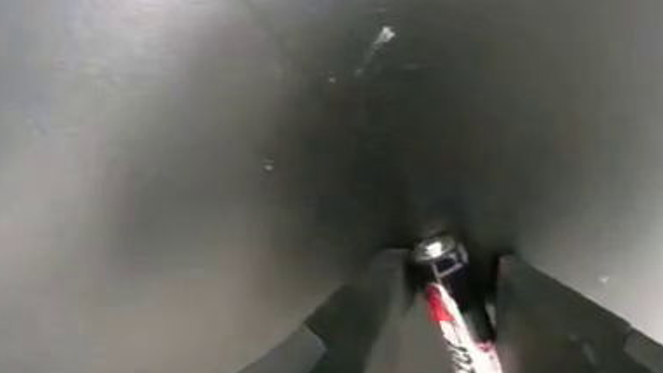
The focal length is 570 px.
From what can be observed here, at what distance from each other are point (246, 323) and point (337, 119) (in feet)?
0.143

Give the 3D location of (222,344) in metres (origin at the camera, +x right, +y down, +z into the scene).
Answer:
(-0.021, 0.030, 0.112)

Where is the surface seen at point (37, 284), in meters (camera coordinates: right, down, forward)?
(-0.056, 0.019, 0.114)

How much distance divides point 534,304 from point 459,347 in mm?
27

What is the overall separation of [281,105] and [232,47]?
12 mm

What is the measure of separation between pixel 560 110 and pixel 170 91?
0.063m

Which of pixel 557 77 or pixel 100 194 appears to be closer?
pixel 557 77

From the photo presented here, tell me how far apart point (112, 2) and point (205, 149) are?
2.7 centimetres

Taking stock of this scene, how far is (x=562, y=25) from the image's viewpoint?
0.080 meters

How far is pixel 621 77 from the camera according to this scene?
8.1cm

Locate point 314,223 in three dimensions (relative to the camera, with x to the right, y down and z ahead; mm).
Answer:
(-3, 7, 99)

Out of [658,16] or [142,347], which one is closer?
[658,16]

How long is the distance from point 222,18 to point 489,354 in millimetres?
74

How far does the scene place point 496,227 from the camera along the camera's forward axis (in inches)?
3.71

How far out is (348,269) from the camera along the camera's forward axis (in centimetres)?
10.2

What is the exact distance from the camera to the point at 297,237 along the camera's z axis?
0.101m

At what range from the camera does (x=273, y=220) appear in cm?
10.1

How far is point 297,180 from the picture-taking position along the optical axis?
0.097 metres

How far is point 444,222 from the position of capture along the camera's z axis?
9.6 cm

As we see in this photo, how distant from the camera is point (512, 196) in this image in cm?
9.1

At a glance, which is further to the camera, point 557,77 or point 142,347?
point 142,347
